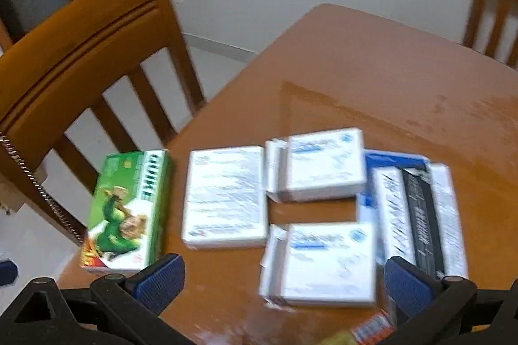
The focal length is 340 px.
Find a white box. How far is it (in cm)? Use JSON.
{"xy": [226, 204], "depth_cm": 28.7}
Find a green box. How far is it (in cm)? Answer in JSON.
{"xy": [126, 218], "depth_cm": 27.7}
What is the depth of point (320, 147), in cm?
30.8
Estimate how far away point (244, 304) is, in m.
0.26
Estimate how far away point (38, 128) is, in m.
0.36
